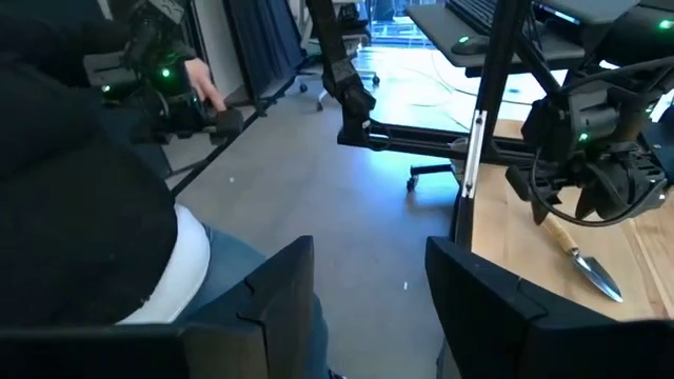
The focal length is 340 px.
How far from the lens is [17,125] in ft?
1.14

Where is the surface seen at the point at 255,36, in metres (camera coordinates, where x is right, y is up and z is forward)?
(-0.653, 1.154, 2.552)

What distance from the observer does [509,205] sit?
1.839ft

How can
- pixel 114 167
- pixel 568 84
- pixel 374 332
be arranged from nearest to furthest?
pixel 568 84 < pixel 114 167 < pixel 374 332

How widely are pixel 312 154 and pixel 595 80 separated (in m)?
1.84

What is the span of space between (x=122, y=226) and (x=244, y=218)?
1.26m

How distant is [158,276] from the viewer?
52.7 cm

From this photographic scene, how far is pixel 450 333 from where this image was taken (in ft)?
0.29

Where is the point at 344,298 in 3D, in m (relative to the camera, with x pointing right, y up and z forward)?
(0.010, -0.432, 1.360)

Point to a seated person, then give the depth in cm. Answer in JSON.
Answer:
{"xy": [95, 232], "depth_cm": 42.6}

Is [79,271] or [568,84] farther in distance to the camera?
[79,271]

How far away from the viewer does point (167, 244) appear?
1.796 feet

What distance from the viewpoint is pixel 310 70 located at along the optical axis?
3.13 m

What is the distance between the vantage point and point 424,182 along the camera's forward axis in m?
1.86

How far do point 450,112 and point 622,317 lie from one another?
219.9 centimetres

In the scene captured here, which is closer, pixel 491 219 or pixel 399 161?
pixel 491 219

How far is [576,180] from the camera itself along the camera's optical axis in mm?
418

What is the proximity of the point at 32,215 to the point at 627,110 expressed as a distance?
2.101 feet
